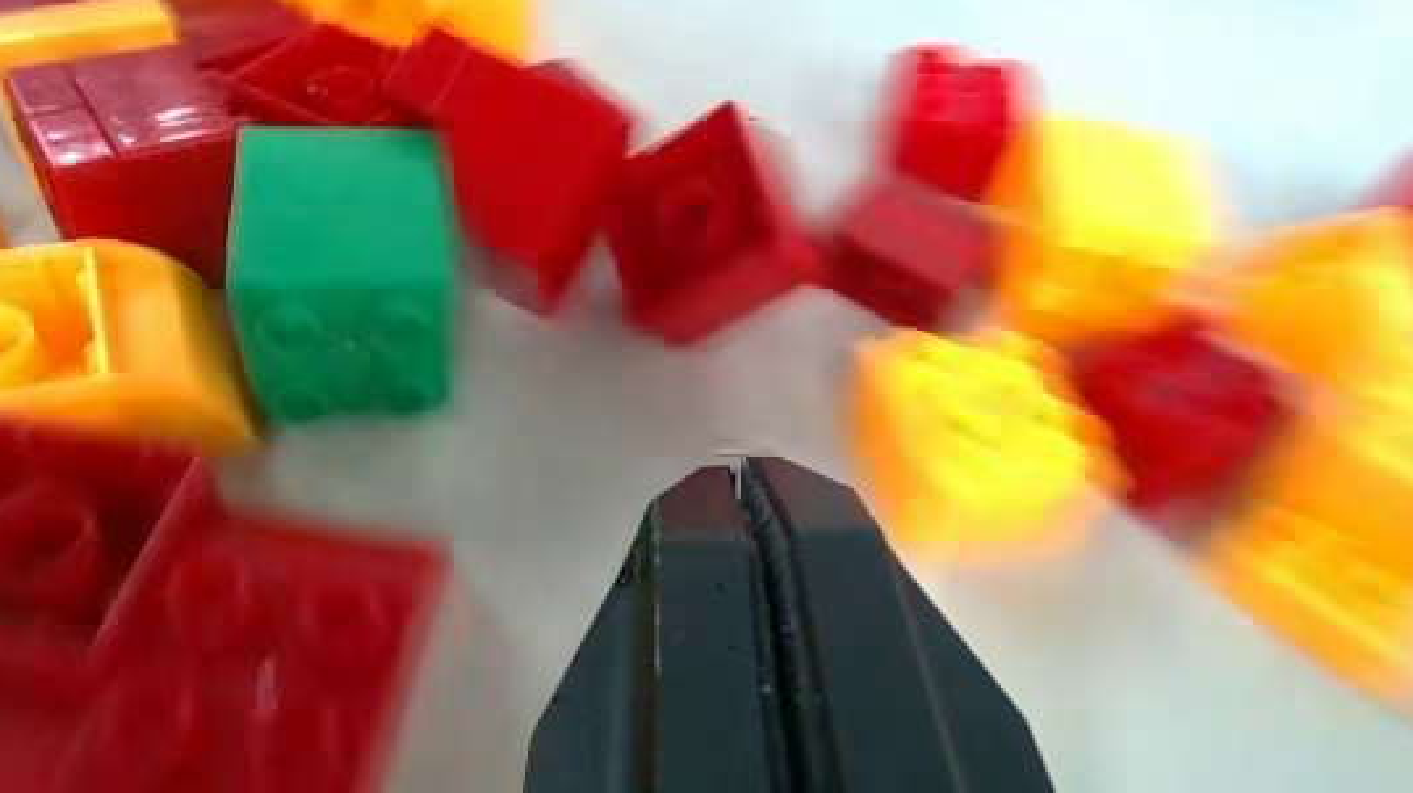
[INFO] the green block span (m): 0.047
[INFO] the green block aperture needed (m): 0.031
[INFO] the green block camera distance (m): 0.157
